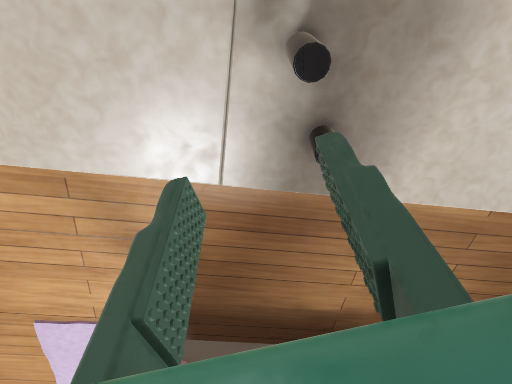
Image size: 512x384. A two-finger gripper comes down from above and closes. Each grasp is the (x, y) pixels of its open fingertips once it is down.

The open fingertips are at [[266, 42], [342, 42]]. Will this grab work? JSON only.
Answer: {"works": true}

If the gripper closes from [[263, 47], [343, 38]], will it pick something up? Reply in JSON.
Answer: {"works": true}

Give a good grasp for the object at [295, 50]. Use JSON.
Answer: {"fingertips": [[277, 77], [331, 25]]}

